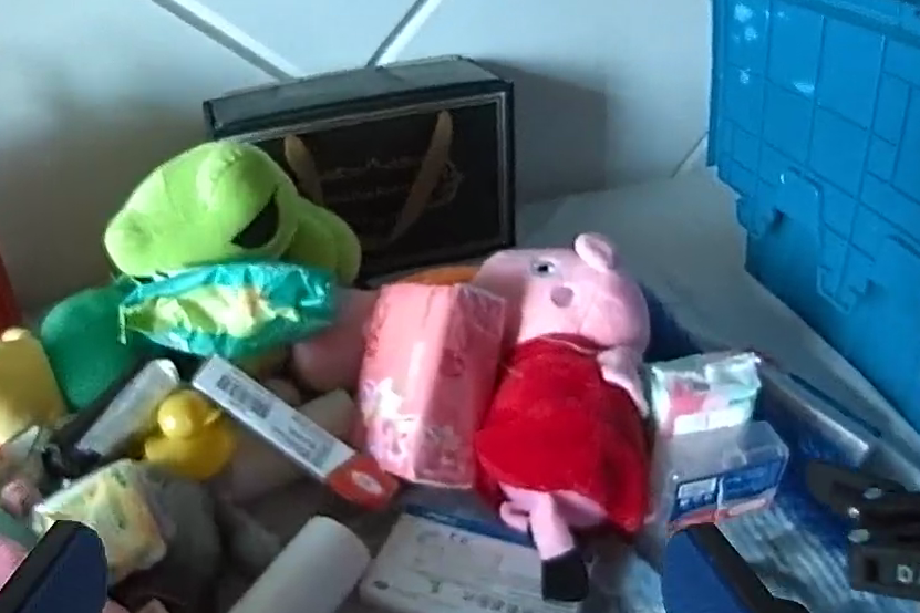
Someone told to hand over the left one of the green frog plush near column 224, row 199 and the pink tissue pack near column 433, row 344, as seen in this photo, gives the green frog plush near column 224, row 199. Was that wrong? No.
Tapping the rigid ribbed plastic blue crate near column 888, row 134 on its left edge sends it which way, toward the centre or away from the centre of the image? Away from the centre.
Would it be a mistake to describe the green frog plush near column 224, row 199 as being to the left of the pink tissue pack in this photo? No.
If rows were numbered upward starting from the bottom edge, which of the soft pink pig plush near column 562, row 439 or the pink tissue pack would be in a lower-numbered row? The soft pink pig plush.
